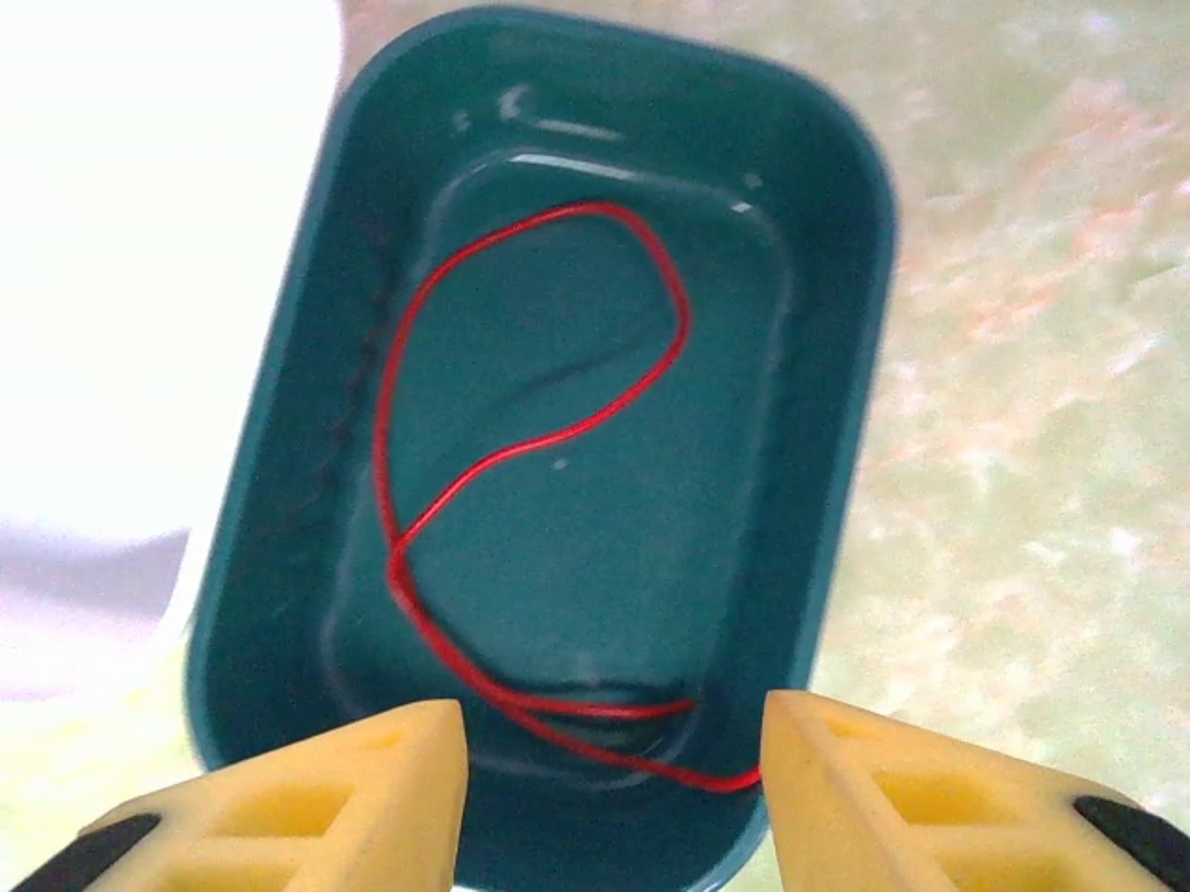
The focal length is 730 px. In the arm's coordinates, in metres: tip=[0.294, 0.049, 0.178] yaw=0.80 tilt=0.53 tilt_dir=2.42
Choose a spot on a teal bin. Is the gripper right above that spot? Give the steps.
Teal bin: pixel (646, 558)
Where the gripper would land: (624, 597)
Offset right in the image: about 0.008 m
Offset up in the image: about 0.013 m
Image right, in the arm's axes = (cos(yaw), sin(yaw)) = (cos(0.80), sin(0.80)) = (0.697, 0.717)
Image up, in the arm's axes = (-sin(yaw), cos(yaw)) = (-0.717, 0.697)
Move = offset right * image right + offset up * image up = 0.008 * (0.697, 0.717) + 0.013 * (-0.717, 0.697) = (-0.004, 0.015) m
Target = tip + move = (0.294, 0.049) + (-0.004, 0.015) = (0.290, 0.064) m
Distance to move = sqrt((-0.004)^2 + 0.015^2) = 0.016 m
Lined up (within 0.02 m)? 0.016 < 0.02, so yes
